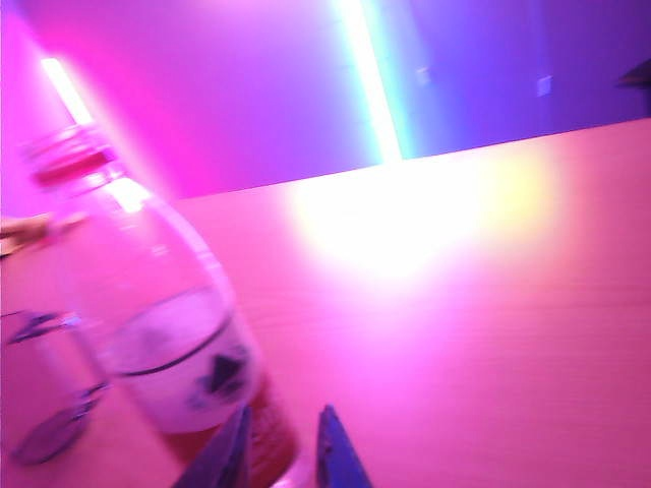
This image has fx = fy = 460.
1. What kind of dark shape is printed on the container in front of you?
A dark, blurry angular shape
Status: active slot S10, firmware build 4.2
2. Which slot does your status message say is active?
S10
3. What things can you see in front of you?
A bottle, glasses, a table and light tubes
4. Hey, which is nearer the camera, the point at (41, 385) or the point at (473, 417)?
the point at (473, 417)
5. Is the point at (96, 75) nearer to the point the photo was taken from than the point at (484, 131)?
no
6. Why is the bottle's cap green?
The bottle's cap isn't green; it looks red or pink.
